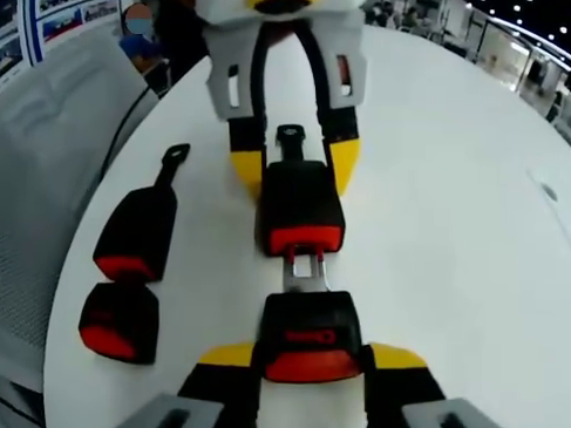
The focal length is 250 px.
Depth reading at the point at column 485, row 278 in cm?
Roughly 14.2 cm.
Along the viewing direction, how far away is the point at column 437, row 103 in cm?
Roughly 34.8 cm.
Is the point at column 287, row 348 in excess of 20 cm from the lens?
Nope.
